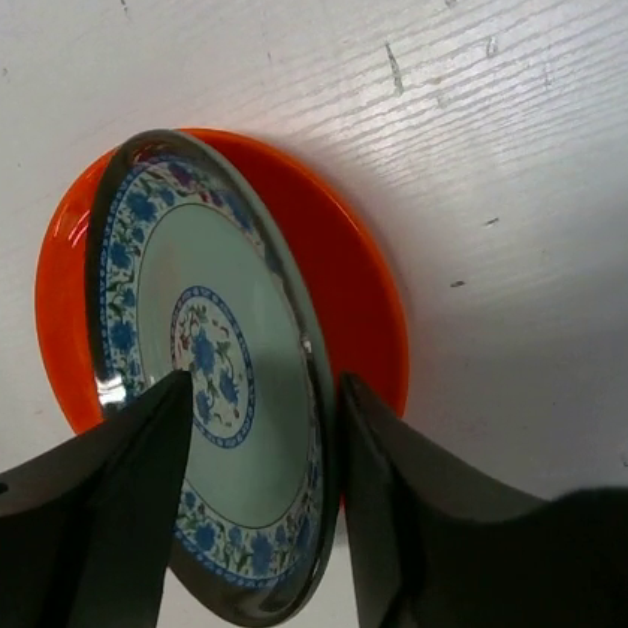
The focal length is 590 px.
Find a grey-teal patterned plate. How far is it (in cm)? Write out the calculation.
Position in the image: (193, 280)
Endpoints: (139, 134), (287, 616)
Apparent size = sqrt((287 - 139)^2 + (616 - 134)^2) = 504 px
Physical size ≈ 13.7 cm
Depth = focal length * physical size / apparent size = 590 * 13.7 / 504 = 16.0 cm
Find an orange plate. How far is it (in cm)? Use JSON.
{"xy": [343, 266], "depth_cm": 18.5}
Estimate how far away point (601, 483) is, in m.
0.18
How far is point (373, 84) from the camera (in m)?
0.18
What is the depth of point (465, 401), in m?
0.19
